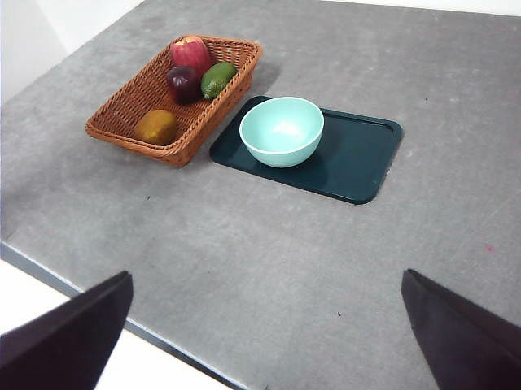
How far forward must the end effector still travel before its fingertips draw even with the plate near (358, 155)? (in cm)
41.5 centimetres.

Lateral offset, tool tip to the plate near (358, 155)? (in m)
0.133 metres to the right.

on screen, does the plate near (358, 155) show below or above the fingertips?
Above.

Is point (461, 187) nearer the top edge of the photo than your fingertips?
Yes.

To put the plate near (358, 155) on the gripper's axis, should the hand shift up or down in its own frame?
Down.

